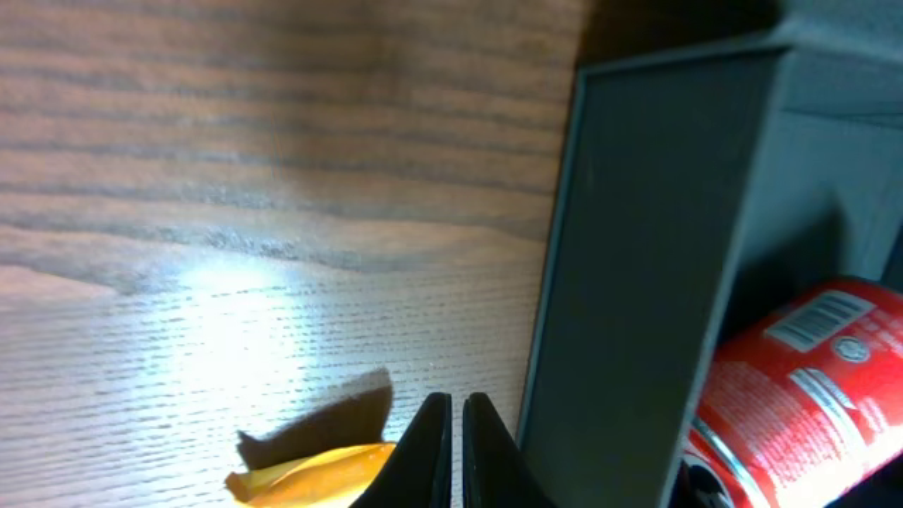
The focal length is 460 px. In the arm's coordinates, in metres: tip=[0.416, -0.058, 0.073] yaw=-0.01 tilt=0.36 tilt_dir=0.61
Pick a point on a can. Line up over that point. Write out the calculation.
Can: pixel (797, 422)
Spot straight below the gripper: (388, 289)
Gap right in the image ~ 0.135 m
Gap up in the image ~ -0.042 m
Image right, in the arm's axes = (cos(yaw), sin(yaw)) = (cos(-0.01), sin(-0.01)) = (1.000, -0.010)
Image up, in the arm's axes = (-sin(yaw), cos(yaw)) = (0.010, 1.000)
Move = gap right * image right + gap up * image up = 0.135 * (1.000, -0.010) + (-0.042) * (0.010, 1.000) = (0.135, -0.043) m
New position = tip + move = (0.416, -0.058) + (0.135, -0.043) = (0.551, -0.101) m
Distance to move = sqrt(0.135**2 + (-0.043)**2) = 0.142 m
Lined up before the move (within 0.02 m)? 0.142 >= 0.02, so no
